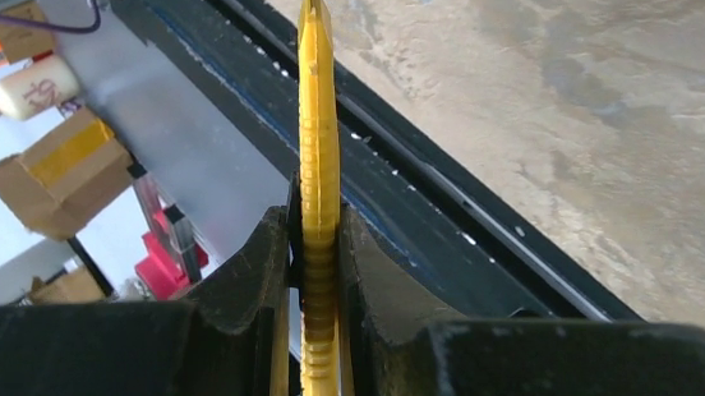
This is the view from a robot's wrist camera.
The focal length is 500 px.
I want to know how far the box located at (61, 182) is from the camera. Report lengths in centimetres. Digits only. 78.5
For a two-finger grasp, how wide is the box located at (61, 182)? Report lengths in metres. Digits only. 0.187
